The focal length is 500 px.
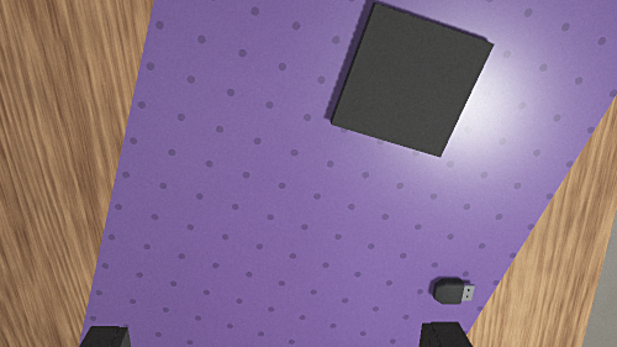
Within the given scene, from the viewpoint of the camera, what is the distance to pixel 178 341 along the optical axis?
40.3 cm

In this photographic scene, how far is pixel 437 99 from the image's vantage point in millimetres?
323

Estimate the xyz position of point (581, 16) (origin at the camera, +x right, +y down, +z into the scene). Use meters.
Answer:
(0.166, -0.095, 0.316)

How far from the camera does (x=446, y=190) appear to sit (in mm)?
360

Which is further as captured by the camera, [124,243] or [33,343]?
[33,343]

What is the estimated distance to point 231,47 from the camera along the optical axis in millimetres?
311

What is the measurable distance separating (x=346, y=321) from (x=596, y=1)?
10.96 inches

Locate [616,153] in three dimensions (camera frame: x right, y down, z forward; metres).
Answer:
(0.211, -0.013, 0.356)

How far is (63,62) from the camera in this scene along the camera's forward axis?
0.309 m

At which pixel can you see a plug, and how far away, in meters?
[452,292], 0.384 meters

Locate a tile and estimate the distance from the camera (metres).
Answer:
[409, 80], 0.318 metres

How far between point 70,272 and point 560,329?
39.0 cm

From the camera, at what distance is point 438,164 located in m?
0.351

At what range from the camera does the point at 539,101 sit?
1.106 feet

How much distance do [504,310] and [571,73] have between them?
0.620 ft

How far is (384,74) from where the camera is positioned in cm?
31.5

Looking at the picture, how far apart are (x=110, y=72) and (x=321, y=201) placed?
6.46 inches
